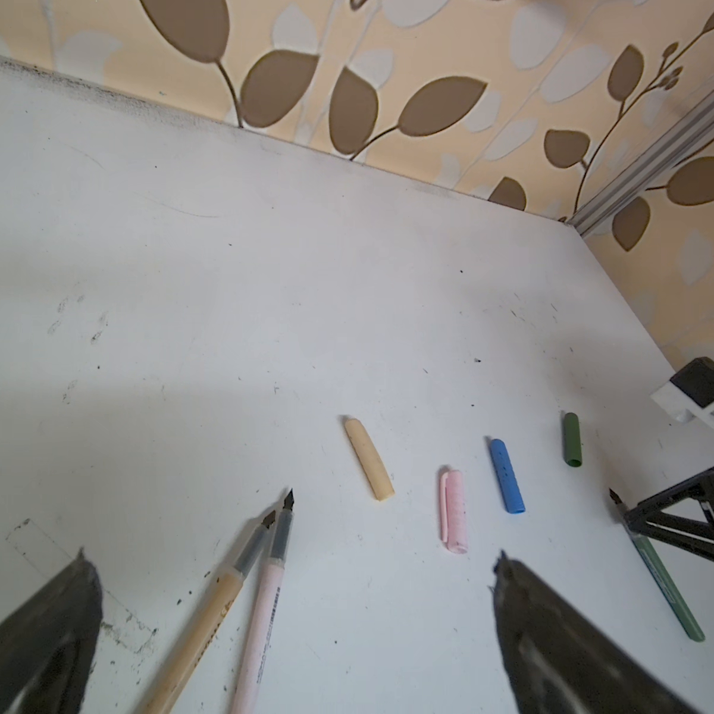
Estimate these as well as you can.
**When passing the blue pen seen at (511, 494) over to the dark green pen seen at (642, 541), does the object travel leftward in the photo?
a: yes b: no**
b

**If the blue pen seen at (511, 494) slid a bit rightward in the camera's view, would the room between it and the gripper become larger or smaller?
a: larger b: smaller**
a

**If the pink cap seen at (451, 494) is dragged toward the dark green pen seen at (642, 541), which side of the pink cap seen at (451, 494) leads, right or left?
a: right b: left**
a

